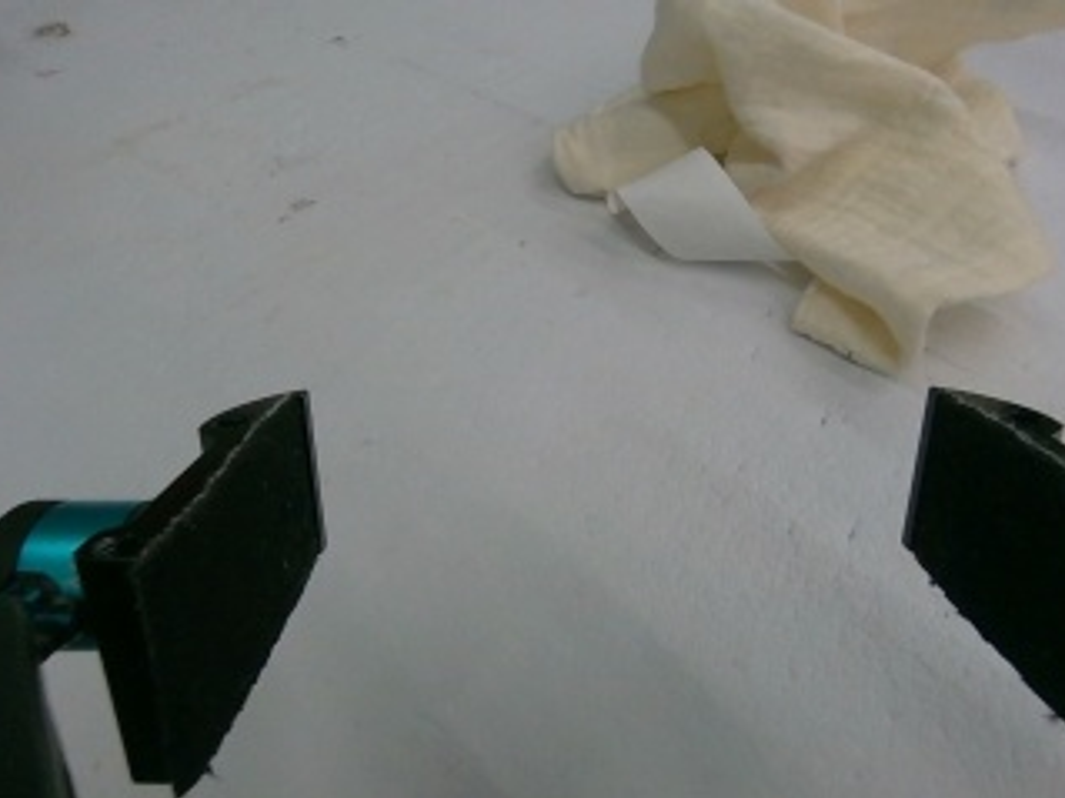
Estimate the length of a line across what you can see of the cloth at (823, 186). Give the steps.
Physical span ≈ 13.5 cm
Edges: (565, 186), (1019, 186)
Span in pixels = 1019 − 565 = 454 px
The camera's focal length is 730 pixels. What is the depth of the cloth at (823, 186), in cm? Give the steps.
Depth = focal length × physical span / span in pixels = 730 × 13.5 / 454 = 21.7 cm
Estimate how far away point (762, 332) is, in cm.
20.7
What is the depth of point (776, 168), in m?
0.221
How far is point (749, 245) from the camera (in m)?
0.217
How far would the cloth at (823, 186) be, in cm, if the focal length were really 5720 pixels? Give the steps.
Depth = focal length × physical span / span in pixels = 5720 × 13.5 / 454 = 170.1 cm
